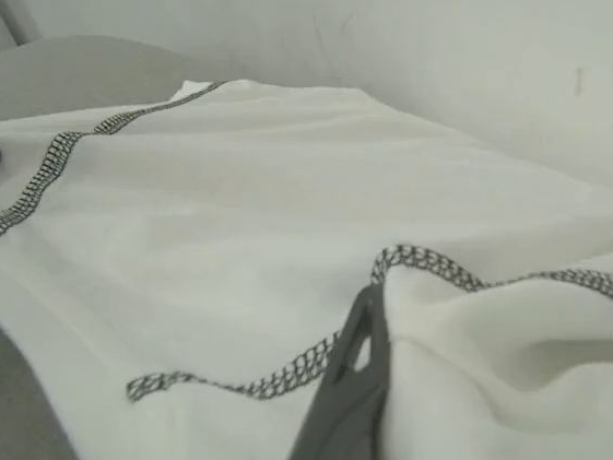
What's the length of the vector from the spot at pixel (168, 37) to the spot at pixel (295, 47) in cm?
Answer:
About 24.5 cm apart.
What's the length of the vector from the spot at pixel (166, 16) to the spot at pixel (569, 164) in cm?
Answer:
About 54.4 cm apart.
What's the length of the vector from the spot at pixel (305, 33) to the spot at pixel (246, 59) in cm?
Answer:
About 11.8 cm apart.
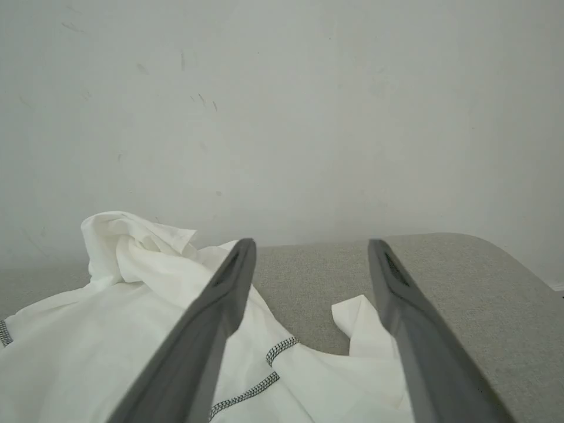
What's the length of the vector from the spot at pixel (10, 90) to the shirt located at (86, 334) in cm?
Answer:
About 44.0 cm apart.
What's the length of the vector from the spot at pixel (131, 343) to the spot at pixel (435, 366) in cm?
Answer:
About 29.4 cm apart.
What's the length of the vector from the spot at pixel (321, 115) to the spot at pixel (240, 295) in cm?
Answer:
About 44.2 cm apart.
